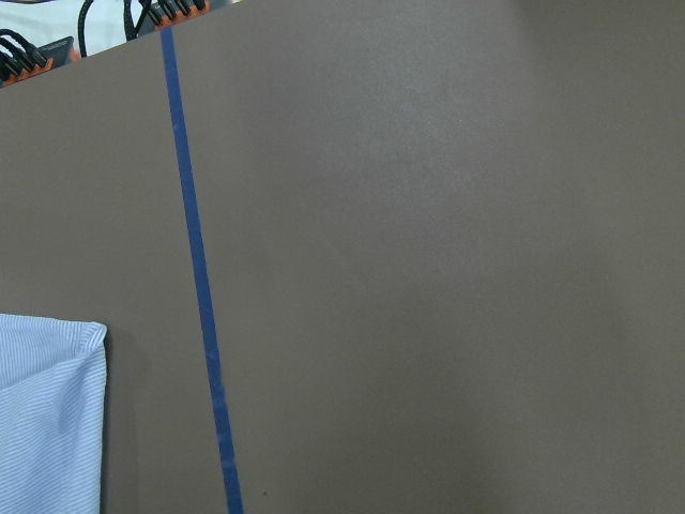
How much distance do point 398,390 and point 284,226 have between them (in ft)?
0.43

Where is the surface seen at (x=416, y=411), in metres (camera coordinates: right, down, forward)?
(0.044, 0.094, 0.299)

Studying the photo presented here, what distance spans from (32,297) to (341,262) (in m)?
0.24

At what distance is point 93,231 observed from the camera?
36.8 centimetres

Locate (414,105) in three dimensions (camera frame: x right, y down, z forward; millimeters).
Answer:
(48, -101, 334)

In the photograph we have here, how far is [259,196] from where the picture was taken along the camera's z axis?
13.60 inches

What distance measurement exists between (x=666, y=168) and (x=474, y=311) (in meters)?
0.14

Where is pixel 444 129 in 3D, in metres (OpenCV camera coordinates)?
(0.066, -0.083, 0.327)

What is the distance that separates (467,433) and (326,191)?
17.6 cm

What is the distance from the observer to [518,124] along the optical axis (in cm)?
31.7

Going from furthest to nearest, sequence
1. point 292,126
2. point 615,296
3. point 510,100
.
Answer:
1. point 292,126
2. point 510,100
3. point 615,296

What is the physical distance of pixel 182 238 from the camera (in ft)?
1.16

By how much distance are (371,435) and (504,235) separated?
148 millimetres

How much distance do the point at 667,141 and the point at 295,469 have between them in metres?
0.30

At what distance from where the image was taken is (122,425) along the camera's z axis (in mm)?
337

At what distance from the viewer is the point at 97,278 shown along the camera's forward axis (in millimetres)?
361

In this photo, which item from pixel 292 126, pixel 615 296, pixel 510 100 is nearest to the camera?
pixel 615 296

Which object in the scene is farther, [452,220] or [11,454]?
[11,454]

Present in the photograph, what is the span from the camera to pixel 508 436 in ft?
0.94

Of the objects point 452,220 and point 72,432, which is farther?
point 72,432

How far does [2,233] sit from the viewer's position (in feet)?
1.26

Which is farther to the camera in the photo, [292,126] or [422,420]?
[292,126]

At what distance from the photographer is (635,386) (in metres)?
0.28
